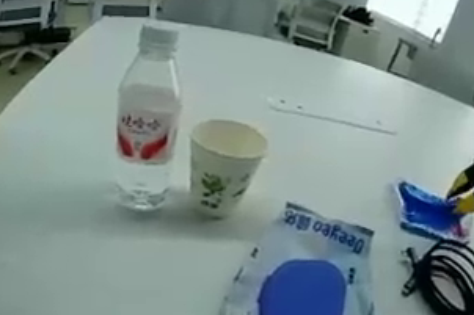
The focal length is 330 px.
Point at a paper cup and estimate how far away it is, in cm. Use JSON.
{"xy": [222, 165], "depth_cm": 28.6}
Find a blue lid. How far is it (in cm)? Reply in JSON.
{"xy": [292, 312], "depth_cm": 25.7}
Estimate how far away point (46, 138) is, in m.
0.353
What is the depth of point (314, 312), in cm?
26.2
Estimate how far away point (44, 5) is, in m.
1.745
